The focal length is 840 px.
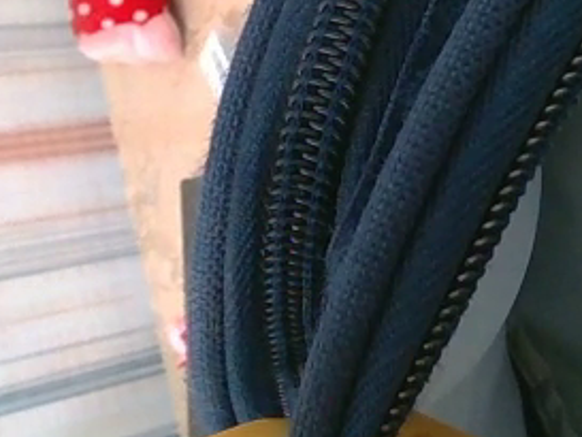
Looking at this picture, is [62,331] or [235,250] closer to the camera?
[235,250]

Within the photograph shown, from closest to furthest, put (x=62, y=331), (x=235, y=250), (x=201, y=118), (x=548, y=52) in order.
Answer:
(x=548, y=52)
(x=235, y=250)
(x=201, y=118)
(x=62, y=331)

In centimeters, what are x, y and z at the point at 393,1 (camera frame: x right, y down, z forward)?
(1.0, -2.1, 8.0)

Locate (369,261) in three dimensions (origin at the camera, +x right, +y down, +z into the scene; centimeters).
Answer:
(0.7, 0.3, 6.9)

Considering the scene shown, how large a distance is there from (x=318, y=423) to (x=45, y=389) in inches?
28.93

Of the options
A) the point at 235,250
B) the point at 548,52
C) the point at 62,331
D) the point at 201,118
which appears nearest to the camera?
the point at 548,52

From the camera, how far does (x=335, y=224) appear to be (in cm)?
8.5

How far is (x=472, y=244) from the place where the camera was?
0.228 feet

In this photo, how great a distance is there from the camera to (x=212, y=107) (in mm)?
588

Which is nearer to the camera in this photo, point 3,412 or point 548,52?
point 548,52

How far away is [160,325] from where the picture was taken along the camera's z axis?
74.4cm

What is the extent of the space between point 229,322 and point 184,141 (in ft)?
1.85

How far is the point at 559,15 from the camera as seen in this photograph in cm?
6.5

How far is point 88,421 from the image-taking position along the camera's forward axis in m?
0.78

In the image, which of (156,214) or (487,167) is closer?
(487,167)

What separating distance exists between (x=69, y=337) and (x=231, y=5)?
1.241ft

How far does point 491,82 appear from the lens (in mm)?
67

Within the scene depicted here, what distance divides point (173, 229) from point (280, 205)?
1.999 feet

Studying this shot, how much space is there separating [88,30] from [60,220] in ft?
0.83

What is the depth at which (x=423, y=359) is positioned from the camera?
7.2 cm

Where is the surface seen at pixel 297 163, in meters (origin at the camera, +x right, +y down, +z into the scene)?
(0.001, -0.006, 0.084)

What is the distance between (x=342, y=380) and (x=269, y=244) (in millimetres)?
19

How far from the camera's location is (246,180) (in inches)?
3.37
